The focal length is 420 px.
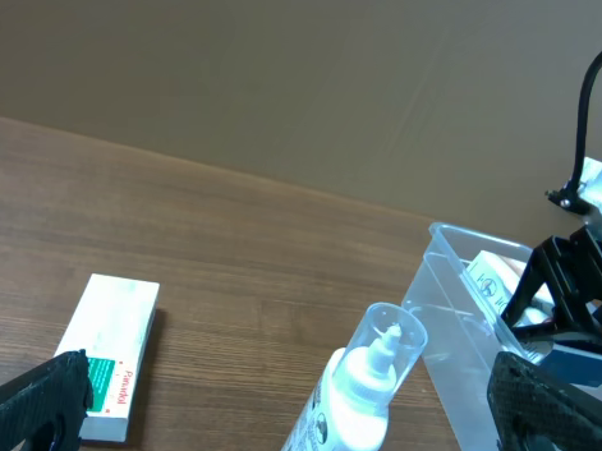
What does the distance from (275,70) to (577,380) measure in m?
0.46

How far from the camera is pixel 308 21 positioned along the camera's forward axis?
51.7 cm

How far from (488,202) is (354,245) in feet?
1.03

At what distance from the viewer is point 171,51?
1.688ft

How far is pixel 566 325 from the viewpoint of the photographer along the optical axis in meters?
0.26

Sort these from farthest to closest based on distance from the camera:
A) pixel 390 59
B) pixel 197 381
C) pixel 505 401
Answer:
pixel 390 59 > pixel 197 381 > pixel 505 401

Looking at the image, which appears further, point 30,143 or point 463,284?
point 30,143

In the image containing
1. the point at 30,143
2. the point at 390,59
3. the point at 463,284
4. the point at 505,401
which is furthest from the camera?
the point at 390,59

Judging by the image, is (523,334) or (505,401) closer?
(505,401)

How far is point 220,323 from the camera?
0.34 meters

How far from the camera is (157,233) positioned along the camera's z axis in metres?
0.42

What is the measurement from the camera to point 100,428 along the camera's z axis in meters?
0.22

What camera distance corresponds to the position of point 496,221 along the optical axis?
735 millimetres

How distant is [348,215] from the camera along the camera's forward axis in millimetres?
609

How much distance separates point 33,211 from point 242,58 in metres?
0.31

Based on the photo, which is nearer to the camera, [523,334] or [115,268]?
[523,334]

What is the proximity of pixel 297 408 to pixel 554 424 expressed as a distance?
24.9 cm

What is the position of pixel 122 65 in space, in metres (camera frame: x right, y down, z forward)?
(-0.226, -0.202, 0.516)

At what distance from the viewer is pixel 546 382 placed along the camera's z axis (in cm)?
7.7

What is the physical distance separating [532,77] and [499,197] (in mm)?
198

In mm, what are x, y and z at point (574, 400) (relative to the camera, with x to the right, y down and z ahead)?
(46, 29, 70)

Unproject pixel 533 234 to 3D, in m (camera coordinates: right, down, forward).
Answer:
(0.424, 0.016, 0.762)

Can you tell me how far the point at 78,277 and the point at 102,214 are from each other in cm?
10.3
